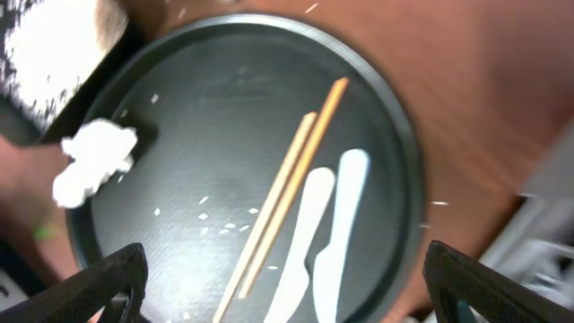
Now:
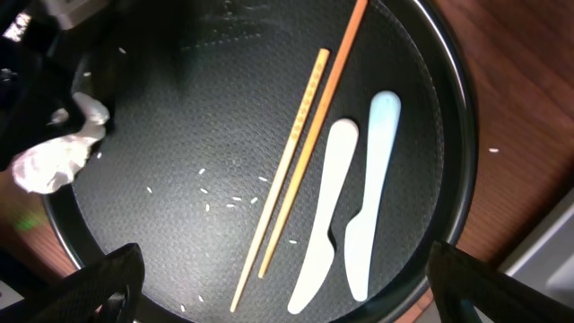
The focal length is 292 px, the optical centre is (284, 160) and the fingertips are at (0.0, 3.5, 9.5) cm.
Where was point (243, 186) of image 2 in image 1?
[237, 216]
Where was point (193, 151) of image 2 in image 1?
[199, 182]
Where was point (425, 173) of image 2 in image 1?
[385, 217]
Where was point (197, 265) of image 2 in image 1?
[188, 283]
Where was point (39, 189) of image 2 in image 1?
[67, 203]
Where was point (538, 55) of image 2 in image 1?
[470, 131]
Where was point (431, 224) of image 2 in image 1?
[390, 261]
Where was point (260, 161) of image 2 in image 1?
[253, 196]
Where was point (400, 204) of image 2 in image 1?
[365, 242]
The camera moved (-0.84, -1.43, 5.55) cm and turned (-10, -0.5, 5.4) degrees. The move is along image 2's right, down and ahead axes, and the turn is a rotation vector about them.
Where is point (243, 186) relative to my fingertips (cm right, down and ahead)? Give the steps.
Same point in image 1: (237, 216)
Lens distortion: small
Without the rotation = (237, 216) rotated by (10, 0.5, -5.4) degrees = (243, 168)
Shift in y = 168 − 186 = -18 px
Pixels from centre = 168 − 160 = 8 px
Depth = (focal length × move down − pixels from centre × move ahead) ÷ shift = (292 × (-1.43) − 8 × 5.55) ÷ (-18) = (-417.56 − 44.4) ÷ (-18) = -461.96 ÷ (-18) = 25.7 cm
Right of the camera = (x − centre x) × depth ÷ focal length = (243 − 284) × 25.7 ÷ 292 = -3.6 cm
Down from the camera = (y − centre y) × depth ÷ focal length = (186 − 160) × 25.7 ÷ 292 = 2.3 cm
From the fingertips = (right, down, depth) − fingertips = (-3.6, 2.3, 25.7) − (0.0, 3.5, 9.5) = (-3.6, -1.2, 16.2) cm
If I closed now, would that point be between the fingertips? no
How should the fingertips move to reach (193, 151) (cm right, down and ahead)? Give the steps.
Same point in image 1: (199, 182)
Lens distortion: small
Without the rotation = (199, 182) rotated by (10, 0.5, -5.4) degrees = (202, 139)
Shift in y = 139 − 151 = -12 px
Pixels from centre = 139 − 160 = -21 px
Depth = (focal length × move down − pixels from centre × move ahead) ÷ shift = (292 × (-1.43) − (-21) × 5.55) ÷ (-12) = (-417.56 − (-116.55)) ÷ (-12) = -301.01 ÷ (-12) = 25.1 cm
Right of the camera = (x − centre x) × depth ÷ focal length = (193 − 284) × 25.1 ÷ 292 = -7.8 cm
Down from the camera = (y − centre y) × depth ÷ focal length = (151 − 160) × 25.1 ÷ 292 = -0.8 cm
From the fingertips = (right, down, depth) − fingertips = (-7.8, -0.8, 25.1) − (0.0, 3.5, 9.5) = (-7.8, -4.3, 15.6) cm
If I closed now, would that point be between the fingertips? no
